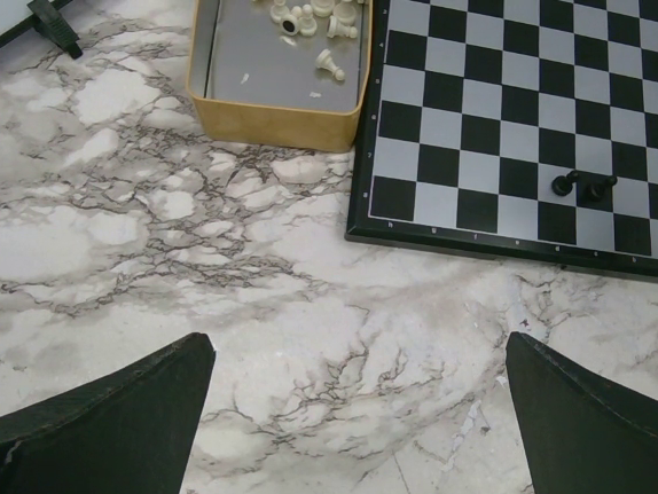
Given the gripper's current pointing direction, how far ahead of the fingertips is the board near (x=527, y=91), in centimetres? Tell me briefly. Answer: 29.1cm.
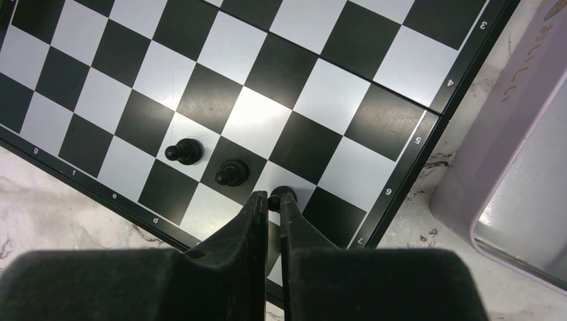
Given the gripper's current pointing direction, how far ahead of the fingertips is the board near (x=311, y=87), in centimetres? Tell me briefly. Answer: 5.3cm.
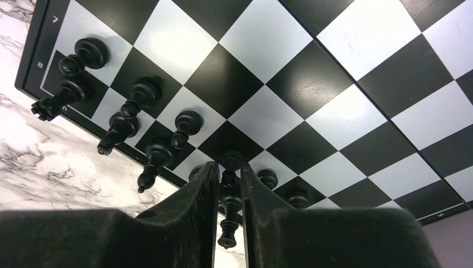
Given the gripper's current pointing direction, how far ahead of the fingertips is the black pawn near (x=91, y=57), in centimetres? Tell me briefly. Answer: 2.6cm.
